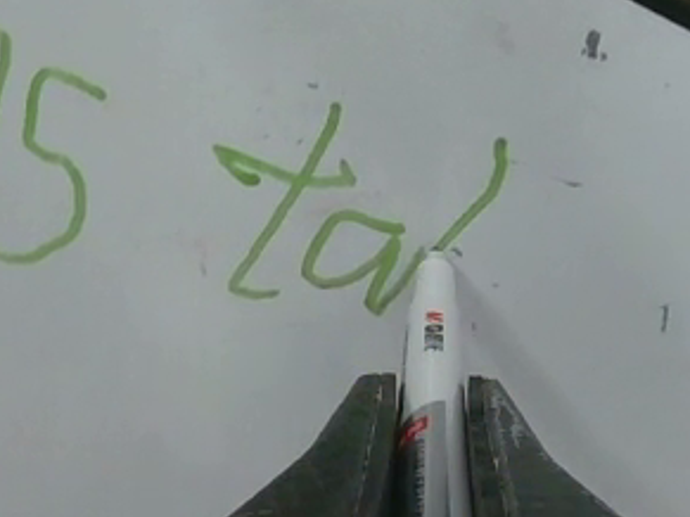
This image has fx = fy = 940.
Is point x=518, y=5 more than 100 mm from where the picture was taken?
yep

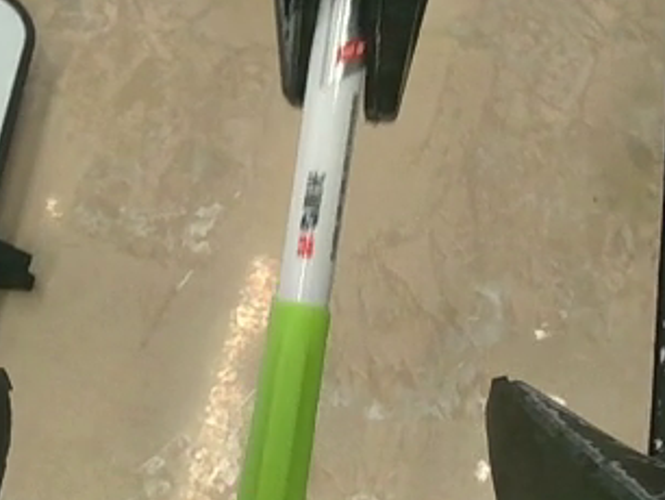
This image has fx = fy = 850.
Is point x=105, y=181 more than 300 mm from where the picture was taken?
yep

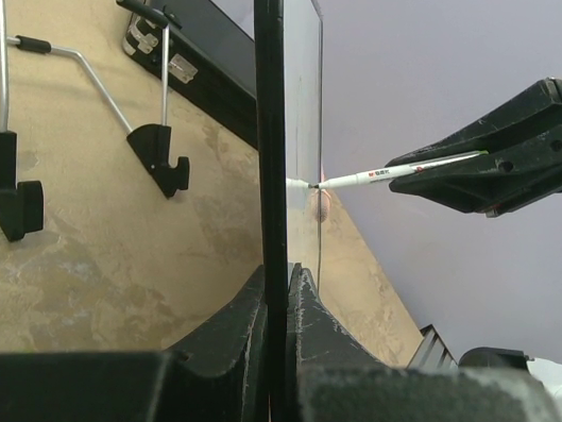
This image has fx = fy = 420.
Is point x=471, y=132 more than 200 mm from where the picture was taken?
yep

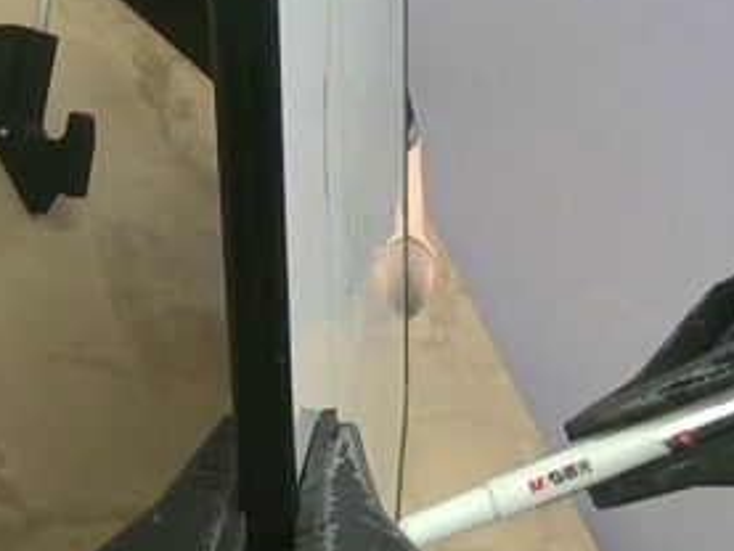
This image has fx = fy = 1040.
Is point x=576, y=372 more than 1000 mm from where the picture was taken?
nope

